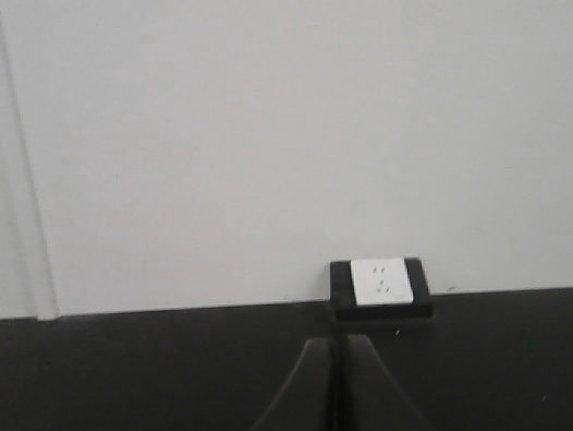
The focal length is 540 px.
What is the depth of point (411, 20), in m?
0.751
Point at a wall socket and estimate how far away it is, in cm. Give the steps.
Position in the image: (381, 278)
Opposite edges: (353, 283), (409, 280)
Size in pixels = sqrt((409 - 353)^2 + (283 - 280)^2) = 56 px
True size ≈ 8.7 cm
Distance = focal length * true size / size in pixels = 540 * 8.7 / 56 = 83.9 cm
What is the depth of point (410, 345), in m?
0.733
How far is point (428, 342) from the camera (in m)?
0.743
